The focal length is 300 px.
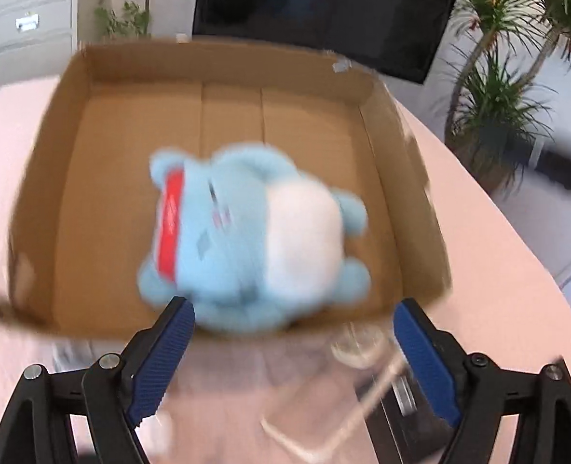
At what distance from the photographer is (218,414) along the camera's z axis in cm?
21.1

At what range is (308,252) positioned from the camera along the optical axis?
0.211 m

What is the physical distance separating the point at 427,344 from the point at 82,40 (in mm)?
1127

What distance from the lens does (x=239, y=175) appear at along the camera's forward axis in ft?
0.716

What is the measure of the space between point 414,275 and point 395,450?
0.607 ft

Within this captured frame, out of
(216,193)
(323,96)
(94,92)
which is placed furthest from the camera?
(323,96)

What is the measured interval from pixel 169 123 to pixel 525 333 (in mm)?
574

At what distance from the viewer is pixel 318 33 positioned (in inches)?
36.90

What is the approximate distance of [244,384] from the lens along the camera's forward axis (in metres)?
0.234

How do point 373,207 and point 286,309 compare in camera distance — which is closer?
point 286,309

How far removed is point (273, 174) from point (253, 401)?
0.198 metres

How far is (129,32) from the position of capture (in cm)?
87.7

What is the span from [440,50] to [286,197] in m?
1.496

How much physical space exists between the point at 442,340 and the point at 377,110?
13.98 inches

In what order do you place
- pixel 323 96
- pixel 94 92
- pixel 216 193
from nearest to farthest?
pixel 216 193, pixel 94 92, pixel 323 96

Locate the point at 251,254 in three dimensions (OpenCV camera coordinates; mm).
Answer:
(-23, 15, 201)

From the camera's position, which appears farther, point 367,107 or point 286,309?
point 367,107

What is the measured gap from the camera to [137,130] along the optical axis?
0.285 meters

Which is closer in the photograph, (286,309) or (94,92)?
(286,309)

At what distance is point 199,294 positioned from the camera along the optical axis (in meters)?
0.199

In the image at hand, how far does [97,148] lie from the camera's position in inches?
10.25

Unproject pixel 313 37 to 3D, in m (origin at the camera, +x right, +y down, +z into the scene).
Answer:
(0.104, -0.744, 0.949)

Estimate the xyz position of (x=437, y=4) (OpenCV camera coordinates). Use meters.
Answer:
(0.653, -0.962, 0.848)
